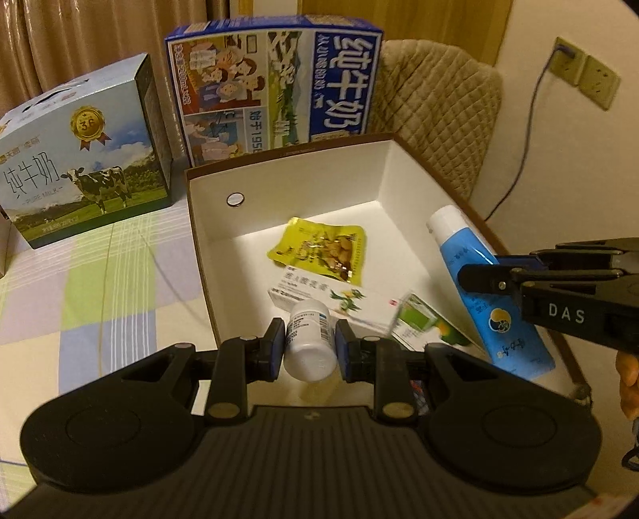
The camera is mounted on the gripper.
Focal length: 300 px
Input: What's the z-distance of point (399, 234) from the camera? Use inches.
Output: I'd estimate 15.1 in.
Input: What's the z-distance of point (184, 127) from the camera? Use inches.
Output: I'd estimate 14.5 in.
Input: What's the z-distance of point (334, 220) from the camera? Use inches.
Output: I'd estimate 15.4 in.
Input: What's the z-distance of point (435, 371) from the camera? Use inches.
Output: I'd estimate 3.1 in.
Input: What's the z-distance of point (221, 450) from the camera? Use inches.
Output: I'd estimate 1.8 in.
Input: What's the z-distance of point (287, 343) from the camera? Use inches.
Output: I'd estimate 5.2 in.
